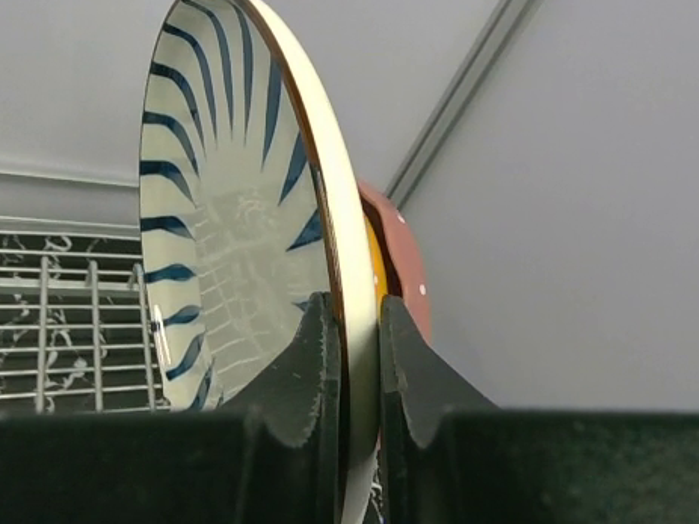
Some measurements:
the spot at pixel 610,33 distance to camera (centimetres) = 53.0
d(the spot at pixel 520,268, the spot at pixel 527,252) (centimetres) = 1.9
d(the spot at pixel 524,85, the spot at pixel 203,115) (centimetres) = 47.4
